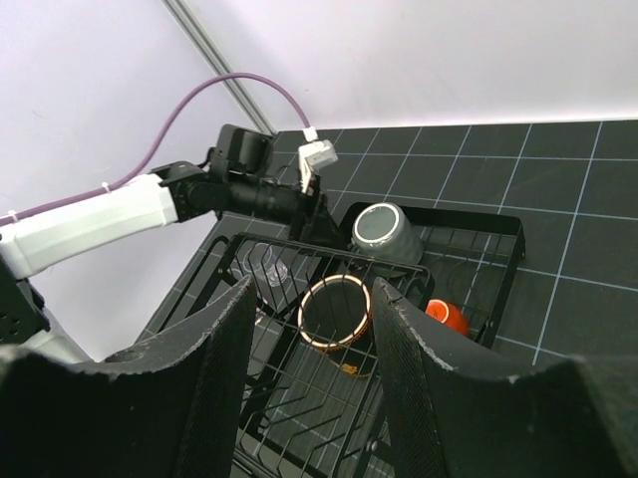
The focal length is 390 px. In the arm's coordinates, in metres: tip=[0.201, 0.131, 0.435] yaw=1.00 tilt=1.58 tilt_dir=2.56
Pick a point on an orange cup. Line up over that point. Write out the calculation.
Orange cup: at (442, 311)
Where the gripper would land: (490, 472)
Error right in the picture: about -0.002 m
Error up in the picture: about 0.165 m
Picture right, in the arm's axes = (cos(yaw), sin(yaw)) = (cos(1.00), sin(1.00)) = (0.540, 0.841)
Picture up, in the arm's axes = (-sin(yaw), cos(yaw)) = (-0.841, 0.540)
Move = error right * picture right + error up * picture up = -0.002 * (0.540, 0.841) + 0.165 * (-0.841, 0.540) = (-0.140, 0.087) m
Goal = tip + move = (0.201, 0.131) + (-0.140, 0.087) = (0.061, 0.218) m
Length of the move = sqrt((-0.140)^2 + 0.087^2) = 0.165 m
Lined up to begin with (within 0.02 m)? 0.165 >= 0.02, so no
